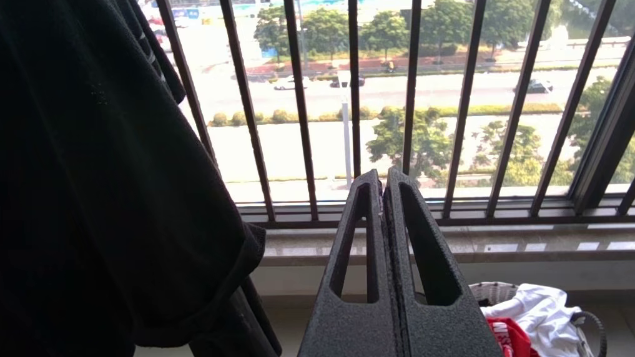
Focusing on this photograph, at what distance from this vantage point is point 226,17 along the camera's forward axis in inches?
33.54

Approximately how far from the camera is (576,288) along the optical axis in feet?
3.857

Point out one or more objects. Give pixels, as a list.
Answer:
- black T-shirt [71, 189]

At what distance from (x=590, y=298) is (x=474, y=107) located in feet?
2.559

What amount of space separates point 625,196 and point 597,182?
4.06 inches

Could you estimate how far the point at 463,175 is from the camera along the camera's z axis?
43.13 inches

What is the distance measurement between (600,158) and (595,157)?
0.061ft

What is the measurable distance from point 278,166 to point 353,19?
17.47 inches

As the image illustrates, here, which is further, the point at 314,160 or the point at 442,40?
the point at 314,160

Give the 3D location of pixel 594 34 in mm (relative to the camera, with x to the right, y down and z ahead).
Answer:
(572, -299, 814)

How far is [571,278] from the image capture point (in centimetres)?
114.3

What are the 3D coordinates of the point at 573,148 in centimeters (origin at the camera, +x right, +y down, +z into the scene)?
(67.8, -8.0, 103.4)

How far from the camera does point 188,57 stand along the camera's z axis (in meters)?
0.931

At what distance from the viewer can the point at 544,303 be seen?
2.814 ft

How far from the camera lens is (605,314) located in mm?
1179

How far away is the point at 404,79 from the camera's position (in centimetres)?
91.6
